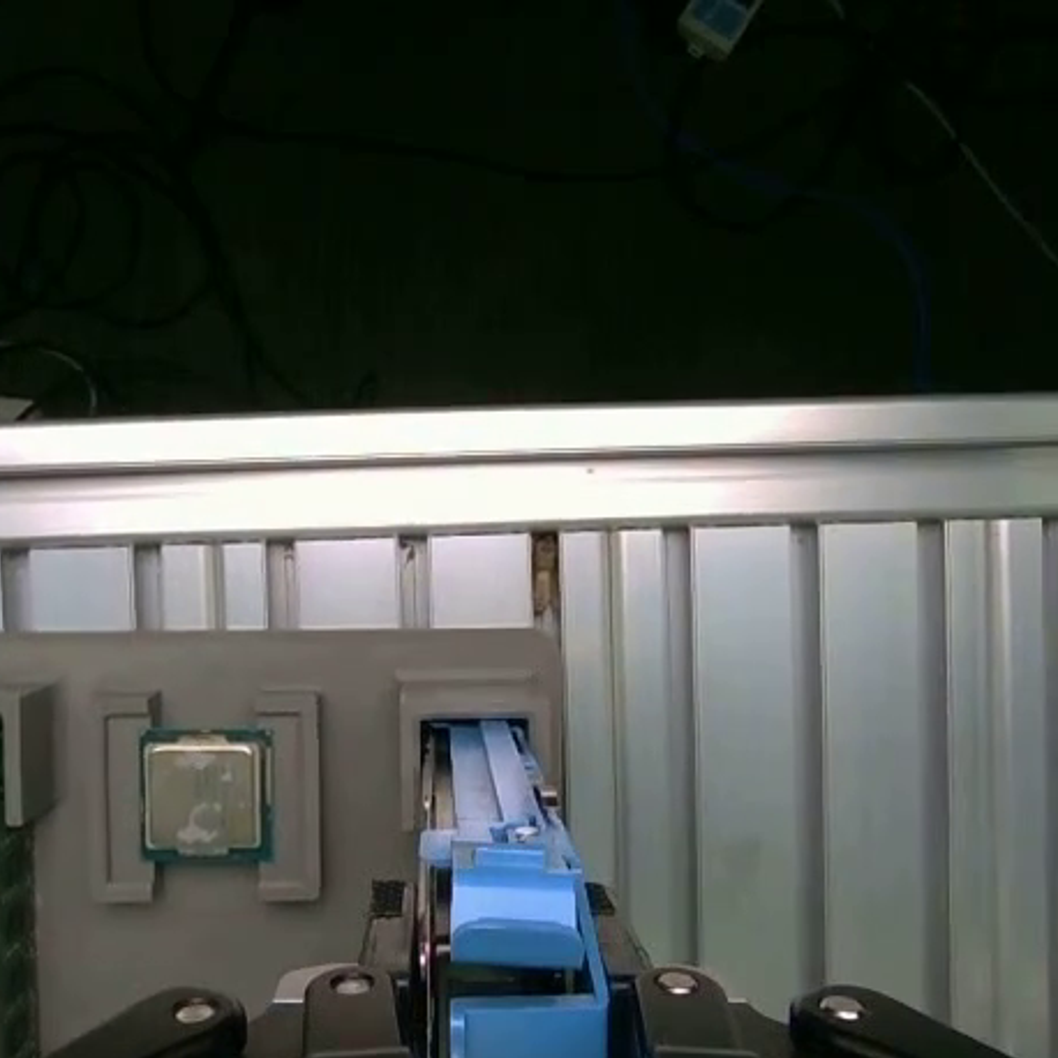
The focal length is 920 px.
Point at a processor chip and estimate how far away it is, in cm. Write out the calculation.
Position in the image: (206, 779)
Opposite edges: (205, 733), (205, 860)
Size in pixels = 860 - 733 = 127 px
Actual size ≈ 3.6 cm
Depth = focal length · actual size / size in pixels = 920 · 3.6 / 127 = 26.1 cm
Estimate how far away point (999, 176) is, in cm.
109.7
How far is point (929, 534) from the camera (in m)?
0.280
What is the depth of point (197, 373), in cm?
109.7
